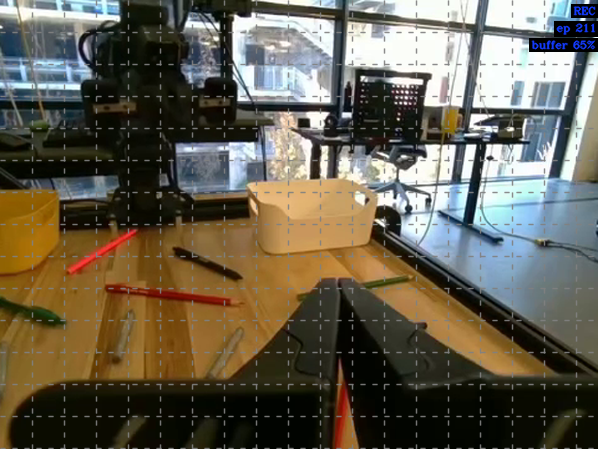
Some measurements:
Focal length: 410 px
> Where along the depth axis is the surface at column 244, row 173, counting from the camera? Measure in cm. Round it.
352 cm or so.
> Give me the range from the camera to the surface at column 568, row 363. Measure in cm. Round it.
Its depth is about 37 cm.
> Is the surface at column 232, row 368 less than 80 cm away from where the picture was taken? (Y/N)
Y
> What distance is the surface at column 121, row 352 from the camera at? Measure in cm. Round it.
Roughly 37 cm from the viewpoint.
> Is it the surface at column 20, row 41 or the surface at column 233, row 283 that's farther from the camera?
That would be the surface at column 20, row 41.
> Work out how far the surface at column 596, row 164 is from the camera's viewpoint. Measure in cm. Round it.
The camera is 456 cm from the surface at column 596, row 164.
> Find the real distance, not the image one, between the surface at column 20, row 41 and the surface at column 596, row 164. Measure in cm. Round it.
About 573 cm apart.
